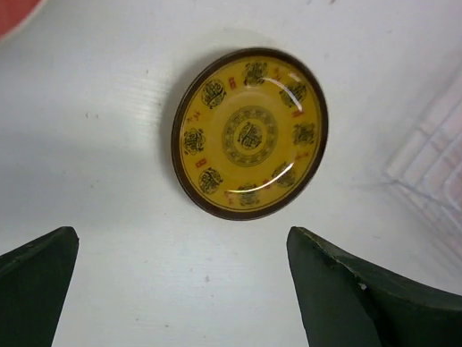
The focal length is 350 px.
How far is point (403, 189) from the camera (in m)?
0.385
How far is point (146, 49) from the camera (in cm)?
27.9
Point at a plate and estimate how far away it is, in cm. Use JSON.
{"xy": [249, 133], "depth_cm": 31.3}
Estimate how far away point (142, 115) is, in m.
0.291
